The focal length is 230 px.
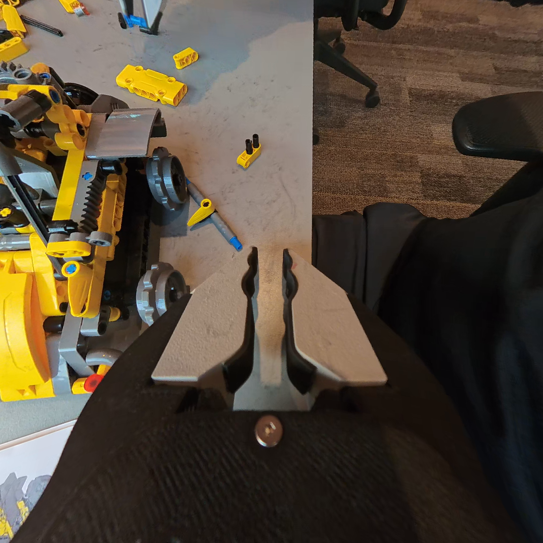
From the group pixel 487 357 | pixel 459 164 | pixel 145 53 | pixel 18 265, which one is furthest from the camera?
pixel 459 164

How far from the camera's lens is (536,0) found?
0.784 ft

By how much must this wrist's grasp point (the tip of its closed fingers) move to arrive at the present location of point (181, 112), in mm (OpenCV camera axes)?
(-79, -124, 47)

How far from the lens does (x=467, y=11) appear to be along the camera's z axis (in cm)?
138.5

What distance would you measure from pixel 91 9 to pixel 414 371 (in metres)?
0.412

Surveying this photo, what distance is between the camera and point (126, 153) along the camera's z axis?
109mm

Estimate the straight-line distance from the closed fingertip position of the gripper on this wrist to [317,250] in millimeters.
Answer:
151

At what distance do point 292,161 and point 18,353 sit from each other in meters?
0.201

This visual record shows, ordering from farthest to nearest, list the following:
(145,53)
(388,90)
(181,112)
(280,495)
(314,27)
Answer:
(388,90)
(314,27)
(145,53)
(181,112)
(280,495)

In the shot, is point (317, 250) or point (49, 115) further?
point (317, 250)

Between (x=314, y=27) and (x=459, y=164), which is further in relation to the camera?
(x=459, y=164)

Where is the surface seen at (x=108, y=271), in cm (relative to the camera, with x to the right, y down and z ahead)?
(-8.9, 0.0, 12.4)

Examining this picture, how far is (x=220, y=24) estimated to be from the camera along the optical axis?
0.775 feet

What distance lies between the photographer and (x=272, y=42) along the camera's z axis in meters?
0.231

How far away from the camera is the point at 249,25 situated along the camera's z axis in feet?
0.780

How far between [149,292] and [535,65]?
2238 millimetres

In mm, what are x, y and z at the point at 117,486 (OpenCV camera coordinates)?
(-28, 40, 42)

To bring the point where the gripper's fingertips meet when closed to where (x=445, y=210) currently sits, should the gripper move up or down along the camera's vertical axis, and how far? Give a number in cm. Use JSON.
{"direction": "up", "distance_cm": 24.6}

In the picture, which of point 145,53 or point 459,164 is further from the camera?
point 459,164

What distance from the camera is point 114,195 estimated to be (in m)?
0.128

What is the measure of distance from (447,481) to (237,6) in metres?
0.389

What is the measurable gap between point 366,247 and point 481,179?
1190 mm

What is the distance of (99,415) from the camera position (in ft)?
0.183

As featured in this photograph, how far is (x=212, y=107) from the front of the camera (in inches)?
7.99

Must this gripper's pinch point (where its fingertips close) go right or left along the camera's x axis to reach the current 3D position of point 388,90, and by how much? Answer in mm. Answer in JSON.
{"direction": "right", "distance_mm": 597}

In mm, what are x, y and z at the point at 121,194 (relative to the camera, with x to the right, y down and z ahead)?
(-89, -45, 135)

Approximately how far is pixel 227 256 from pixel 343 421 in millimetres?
129
